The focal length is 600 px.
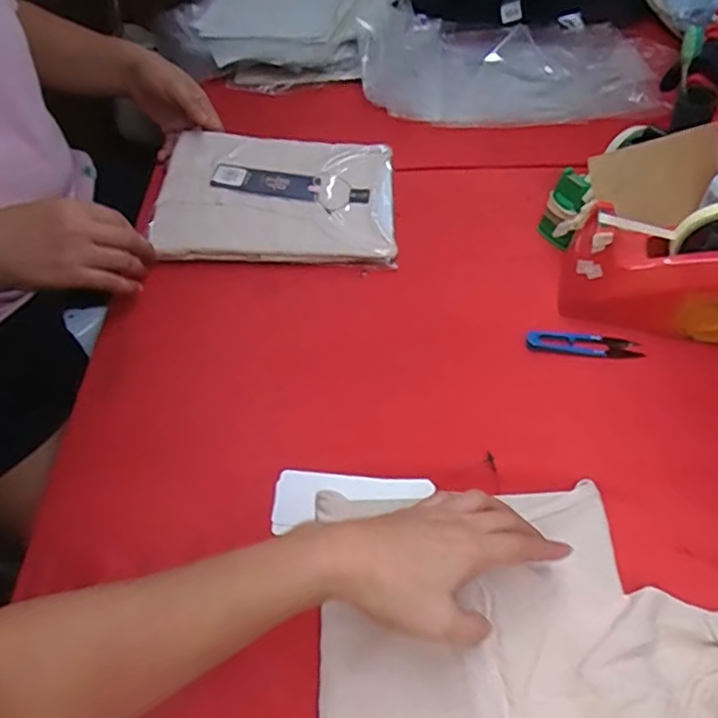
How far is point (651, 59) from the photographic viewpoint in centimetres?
88.4

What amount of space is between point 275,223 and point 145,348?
0.19 meters

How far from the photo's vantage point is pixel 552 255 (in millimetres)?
687

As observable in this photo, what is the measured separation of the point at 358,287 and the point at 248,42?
1.908 ft

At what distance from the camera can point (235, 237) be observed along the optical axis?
2.050 ft

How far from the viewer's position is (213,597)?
0.32 m

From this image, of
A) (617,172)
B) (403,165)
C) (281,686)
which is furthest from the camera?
(403,165)

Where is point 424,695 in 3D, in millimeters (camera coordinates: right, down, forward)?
(39, 201, 358)

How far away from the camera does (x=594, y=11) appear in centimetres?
98.6

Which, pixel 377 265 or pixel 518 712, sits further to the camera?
pixel 377 265

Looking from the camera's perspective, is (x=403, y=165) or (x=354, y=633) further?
(x=403, y=165)

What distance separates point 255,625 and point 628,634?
23.5cm

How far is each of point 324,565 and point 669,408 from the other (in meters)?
0.35

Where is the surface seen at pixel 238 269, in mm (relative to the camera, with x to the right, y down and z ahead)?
(-125, -93, 625)

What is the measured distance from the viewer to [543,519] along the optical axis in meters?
0.44

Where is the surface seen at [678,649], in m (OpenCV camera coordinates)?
(0.199, 0.180, 0.373)

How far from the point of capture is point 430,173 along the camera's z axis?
0.75 metres

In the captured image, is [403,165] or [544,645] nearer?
[544,645]

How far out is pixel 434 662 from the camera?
14.56 inches

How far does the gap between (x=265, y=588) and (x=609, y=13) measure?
41.51 inches

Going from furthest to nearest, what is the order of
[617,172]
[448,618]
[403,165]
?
1. [403,165]
2. [617,172]
3. [448,618]

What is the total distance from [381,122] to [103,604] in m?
0.69

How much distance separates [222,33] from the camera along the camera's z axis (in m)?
0.95
